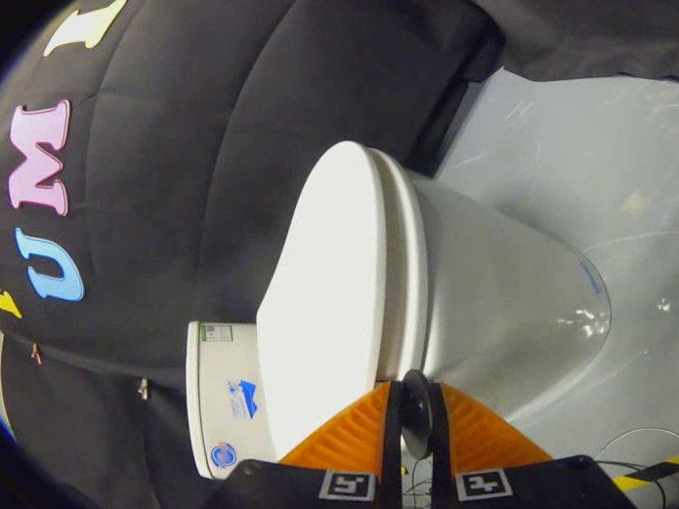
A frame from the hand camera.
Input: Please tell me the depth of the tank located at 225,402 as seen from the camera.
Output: Roughly 18.1 inches.
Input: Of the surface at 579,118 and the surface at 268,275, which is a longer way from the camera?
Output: The surface at 268,275.
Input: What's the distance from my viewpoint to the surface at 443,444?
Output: Roughly 3.3 inches.
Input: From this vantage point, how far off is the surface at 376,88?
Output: Roughly 23.6 inches.
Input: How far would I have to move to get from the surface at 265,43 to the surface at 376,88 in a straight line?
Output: Roughly 10.6 inches.
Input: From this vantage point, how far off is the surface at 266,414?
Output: Roughly 17.7 inches.
